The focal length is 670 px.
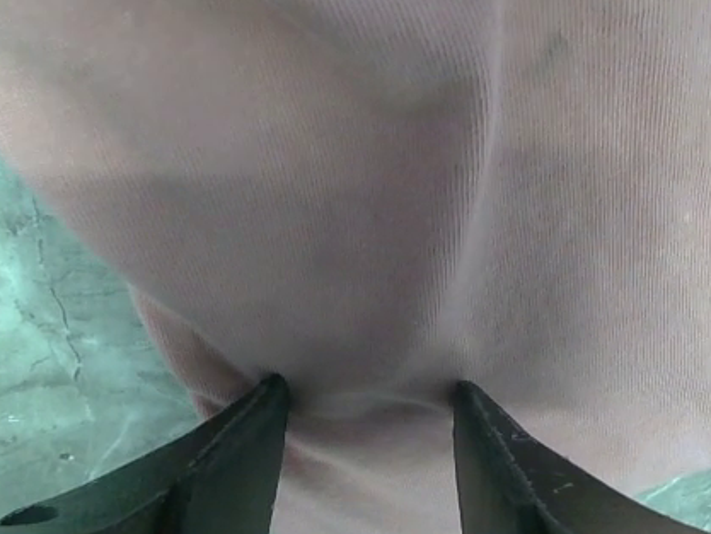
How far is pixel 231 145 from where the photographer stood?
0.375ft

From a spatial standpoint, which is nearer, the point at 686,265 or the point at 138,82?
the point at 138,82

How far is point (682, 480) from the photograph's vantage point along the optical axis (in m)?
0.213

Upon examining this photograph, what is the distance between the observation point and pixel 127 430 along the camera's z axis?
0.149 meters

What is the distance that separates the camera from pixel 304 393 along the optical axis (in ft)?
0.484

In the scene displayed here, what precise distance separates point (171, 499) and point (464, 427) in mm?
62

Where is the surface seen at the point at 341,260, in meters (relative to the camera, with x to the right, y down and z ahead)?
(-0.002, -0.001, 0.129)

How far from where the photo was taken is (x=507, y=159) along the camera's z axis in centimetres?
12.5

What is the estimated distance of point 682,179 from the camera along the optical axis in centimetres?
13.2

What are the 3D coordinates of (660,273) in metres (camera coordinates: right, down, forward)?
(0.066, 0.001, 0.142)

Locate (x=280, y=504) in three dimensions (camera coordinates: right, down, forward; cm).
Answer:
(-1.9, 6.0, 16.6)

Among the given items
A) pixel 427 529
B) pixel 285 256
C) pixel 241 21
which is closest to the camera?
pixel 241 21

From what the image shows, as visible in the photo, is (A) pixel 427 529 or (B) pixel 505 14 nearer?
(B) pixel 505 14

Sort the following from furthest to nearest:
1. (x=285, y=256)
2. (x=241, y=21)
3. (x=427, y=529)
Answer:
1. (x=427, y=529)
2. (x=285, y=256)
3. (x=241, y=21)

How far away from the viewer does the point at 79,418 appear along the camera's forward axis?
0.472 feet

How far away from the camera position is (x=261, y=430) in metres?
0.126

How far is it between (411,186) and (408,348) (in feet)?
0.119

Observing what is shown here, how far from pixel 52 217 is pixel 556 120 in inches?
3.60

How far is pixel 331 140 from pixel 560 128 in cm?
4.3

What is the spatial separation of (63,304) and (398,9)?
0.266 feet

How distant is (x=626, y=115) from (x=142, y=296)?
9.7 centimetres

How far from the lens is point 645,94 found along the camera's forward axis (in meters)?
0.123
